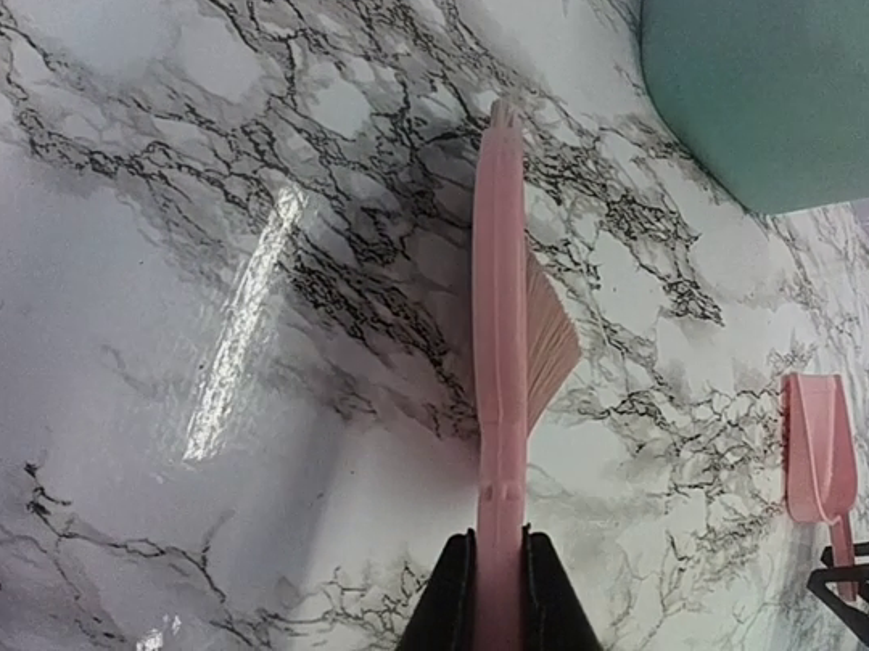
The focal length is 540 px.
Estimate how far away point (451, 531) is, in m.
0.172
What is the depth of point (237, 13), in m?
0.152
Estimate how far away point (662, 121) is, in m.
0.308
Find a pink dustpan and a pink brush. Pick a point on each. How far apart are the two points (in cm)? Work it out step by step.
Pink dustpan: at (811, 462), depth ≈ 34.6 cm
Pink brush: at (501, 280), depth ≈ 11.1 cm
Offset in the image plane ≈ 27.6 cm
Depth offset = 34.6 − 11.1 = 23.5 cm
Distance = √(offset in the image plane² + depth offset²) = √(27.6² + 23.5²) = 36.2 cm
